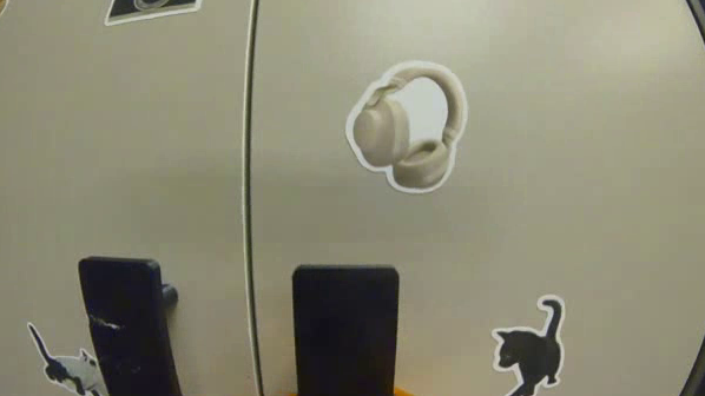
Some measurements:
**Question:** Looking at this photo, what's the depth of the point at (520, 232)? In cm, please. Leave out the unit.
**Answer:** 13.3

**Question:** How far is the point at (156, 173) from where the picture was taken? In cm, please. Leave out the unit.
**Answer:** 12.8

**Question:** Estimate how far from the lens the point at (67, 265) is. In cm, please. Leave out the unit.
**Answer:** 12.7

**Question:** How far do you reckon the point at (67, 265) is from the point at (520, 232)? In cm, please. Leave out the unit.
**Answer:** 18.7

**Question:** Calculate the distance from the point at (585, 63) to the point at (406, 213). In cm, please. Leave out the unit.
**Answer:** 11.2

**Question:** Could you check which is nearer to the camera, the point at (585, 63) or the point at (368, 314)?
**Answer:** point at (368, 314)

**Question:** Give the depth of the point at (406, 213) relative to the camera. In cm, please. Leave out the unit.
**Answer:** 13.1

